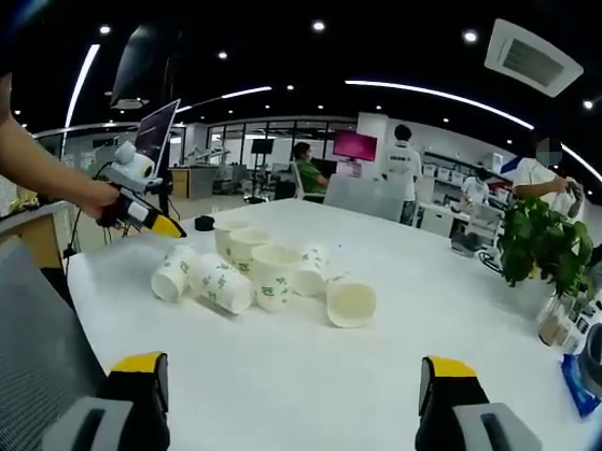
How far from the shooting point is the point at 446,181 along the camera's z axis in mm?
3891

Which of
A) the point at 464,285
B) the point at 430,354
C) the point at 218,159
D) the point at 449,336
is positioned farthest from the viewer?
the point at 218,159

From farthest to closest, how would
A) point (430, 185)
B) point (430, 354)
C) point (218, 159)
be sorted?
1. point (218, 159)
2. point (430, 185)
3. point (430, 354)

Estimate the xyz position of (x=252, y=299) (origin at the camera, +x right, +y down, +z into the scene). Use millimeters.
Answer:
(-72, 110, 320)

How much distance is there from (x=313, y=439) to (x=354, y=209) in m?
1.250

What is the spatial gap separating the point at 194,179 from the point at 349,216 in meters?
4.012

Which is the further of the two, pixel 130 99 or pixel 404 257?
pixel 130 99

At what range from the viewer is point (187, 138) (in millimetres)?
5097

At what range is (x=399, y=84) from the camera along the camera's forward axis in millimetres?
2934

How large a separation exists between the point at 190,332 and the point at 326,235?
1.711 feet

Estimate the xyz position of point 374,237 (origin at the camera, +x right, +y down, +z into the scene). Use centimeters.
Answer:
(25.1, 3.8, 75.0)

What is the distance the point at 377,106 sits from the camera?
417.8 centimetres

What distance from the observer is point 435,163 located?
405.8 cm

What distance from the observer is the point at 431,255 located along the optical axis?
2.108 feet

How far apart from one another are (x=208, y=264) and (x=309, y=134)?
522.7cm

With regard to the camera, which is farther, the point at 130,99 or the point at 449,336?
the point at 130,99

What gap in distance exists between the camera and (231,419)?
14.0cm

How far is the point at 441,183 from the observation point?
12.991 feet

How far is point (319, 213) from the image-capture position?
98.0 cm

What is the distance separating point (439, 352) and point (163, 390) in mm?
334

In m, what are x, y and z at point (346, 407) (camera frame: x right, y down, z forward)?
(0.048, 0.178, 0.168)

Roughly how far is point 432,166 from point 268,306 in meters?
4.787

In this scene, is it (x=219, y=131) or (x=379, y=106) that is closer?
(x=379, y=106)
